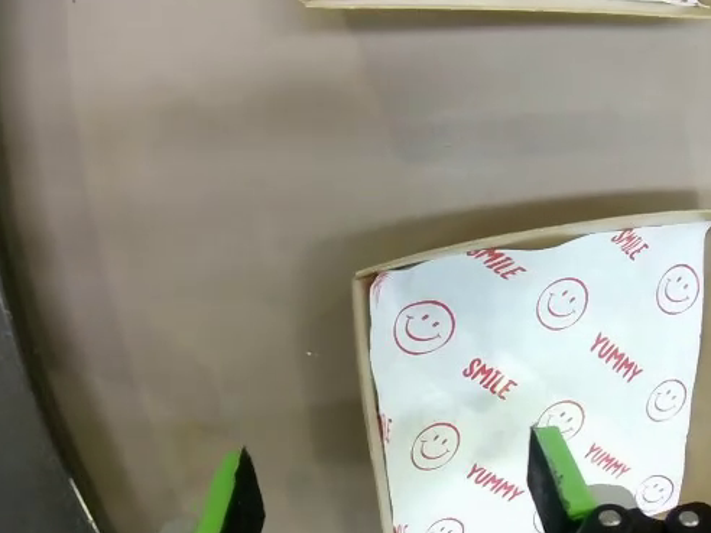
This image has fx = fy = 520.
Prompt: Give me the depth of the spot at (486, 140).
a. 0.143 meters b. 0.246 meters
Response: a

Prompt: Depth of the spot at (356, 442) from the viewer?
a. 0.166 meters b. 0.279 meters
Response: a

Prompt: Find the difference in distance from the camera, the spot at (289, 516) versus the spot at (415, 67).
a. 0.093 meters b. 0.036 meters c. 0.058 meters
Response: b

